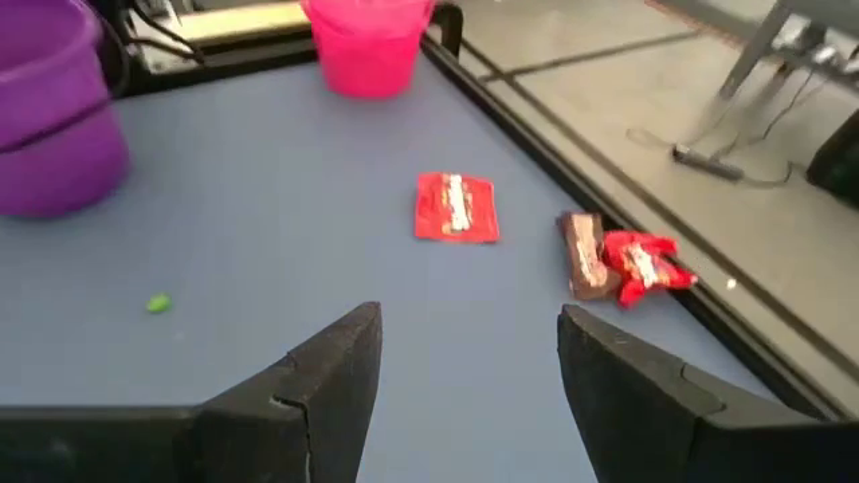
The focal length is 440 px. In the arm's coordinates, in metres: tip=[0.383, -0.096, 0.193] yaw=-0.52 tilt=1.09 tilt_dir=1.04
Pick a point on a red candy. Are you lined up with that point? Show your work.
Red candy: pixel (457, 208)
Going straight down, the gripper lands: below the picture
Offset right in the picture ≈ 0.016 m
Offset up in the picture ≈ 0.232 m
Picture right, in the arm's axes = (cos(yaw), sin(yaw)) = (cos(-0.52), sin(-0.52)) = (0.868, -0.497)
Picture up, in the arm's axes = (-sin(yaw), cos(yaw)) = (0.497, 0.868)
Move = offset right · picture right + offset up · picture up = 0.016 · (0.868, -0.497) + 0.232 · (0.497, 0.868) = (0.129, 0.193) m
New position = tip + move = (0.383, -0.096) + (0.129, 0.193) = (0.512, 0.097) m
Distance to move = √(0.129² + 0.193²) = 0.232 m
Lined up (within 0.02 m)? 0.232 ≥ 0.02, so no
